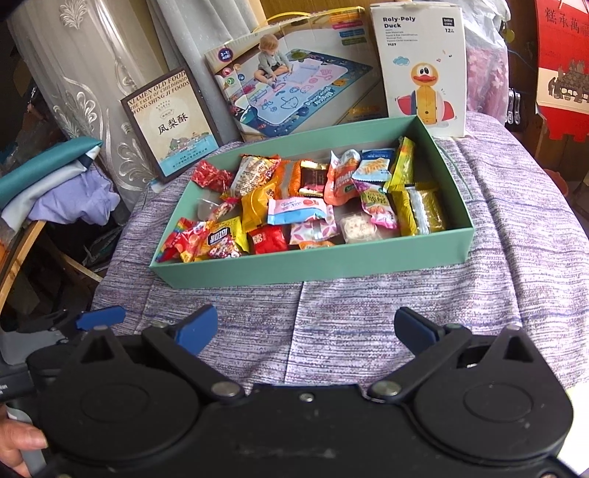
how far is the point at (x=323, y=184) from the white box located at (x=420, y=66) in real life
around 243 mm

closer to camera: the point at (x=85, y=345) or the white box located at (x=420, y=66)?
the point at (x=85, y=345)

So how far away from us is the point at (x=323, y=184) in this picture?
around 380 mm

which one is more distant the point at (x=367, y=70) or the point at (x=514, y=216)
the point at (x=367, y=70)

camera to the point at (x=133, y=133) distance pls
around 505 mm

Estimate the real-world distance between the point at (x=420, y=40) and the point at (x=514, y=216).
around 277 mm

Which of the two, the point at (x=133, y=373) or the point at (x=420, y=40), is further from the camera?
the point at (x=420, y=40)

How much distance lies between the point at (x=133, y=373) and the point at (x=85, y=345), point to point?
around 27 mm

